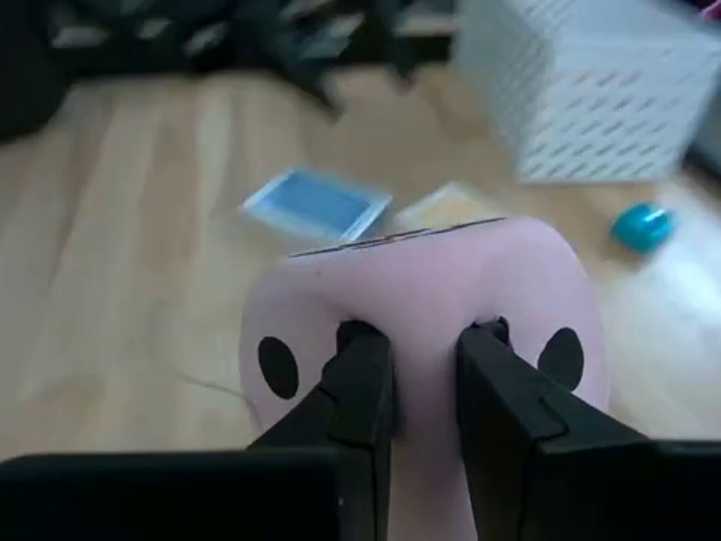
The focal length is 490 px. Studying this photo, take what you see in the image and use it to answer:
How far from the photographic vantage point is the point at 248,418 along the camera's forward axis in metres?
0.26

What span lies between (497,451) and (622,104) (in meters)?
0.39

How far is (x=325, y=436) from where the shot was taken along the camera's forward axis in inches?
2.43

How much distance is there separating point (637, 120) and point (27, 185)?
0.50m

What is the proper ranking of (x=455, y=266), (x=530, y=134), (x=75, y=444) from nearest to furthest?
(x=455, y=266)
(x=75, y=444)
(x=530, y=134)

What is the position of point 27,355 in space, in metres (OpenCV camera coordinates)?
(-0.186, 0.048, 0.281)

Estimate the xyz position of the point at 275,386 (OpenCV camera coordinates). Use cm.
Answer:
(-2.2, 3.0, 12.9)

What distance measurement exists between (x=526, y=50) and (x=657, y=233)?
0.18 meters

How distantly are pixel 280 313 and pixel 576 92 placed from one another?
341 millimetres

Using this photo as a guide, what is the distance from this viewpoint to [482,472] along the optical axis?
0.08 meters

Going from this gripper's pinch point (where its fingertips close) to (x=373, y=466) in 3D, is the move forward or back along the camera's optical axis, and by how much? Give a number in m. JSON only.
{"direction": "back", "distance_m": 0.046}

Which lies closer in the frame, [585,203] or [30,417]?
[30,417]

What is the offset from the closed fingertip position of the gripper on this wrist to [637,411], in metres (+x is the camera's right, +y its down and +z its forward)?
(0.136, 0.059, 0.152)

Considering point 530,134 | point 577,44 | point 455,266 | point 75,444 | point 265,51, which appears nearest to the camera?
point 455,266

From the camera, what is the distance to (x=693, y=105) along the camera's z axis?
1.243 ft

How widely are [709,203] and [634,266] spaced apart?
0.440 feet

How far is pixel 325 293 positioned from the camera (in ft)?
0.35

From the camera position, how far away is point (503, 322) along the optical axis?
107 millimetres

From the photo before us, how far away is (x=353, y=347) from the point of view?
0.301 ft

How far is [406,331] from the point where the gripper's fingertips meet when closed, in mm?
18

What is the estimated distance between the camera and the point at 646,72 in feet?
1.18

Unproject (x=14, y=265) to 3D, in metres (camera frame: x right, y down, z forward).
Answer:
(-0.230, -0.003, 0.334)

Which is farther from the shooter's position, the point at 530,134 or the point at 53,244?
the point at 530,134

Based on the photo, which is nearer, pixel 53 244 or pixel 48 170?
pixel 53 244

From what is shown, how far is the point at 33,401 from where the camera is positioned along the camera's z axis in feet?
0.85

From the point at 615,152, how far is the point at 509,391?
404 millimetres

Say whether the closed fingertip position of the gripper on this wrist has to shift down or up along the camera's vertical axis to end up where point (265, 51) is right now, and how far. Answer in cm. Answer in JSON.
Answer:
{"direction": "up", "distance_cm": 15.3}
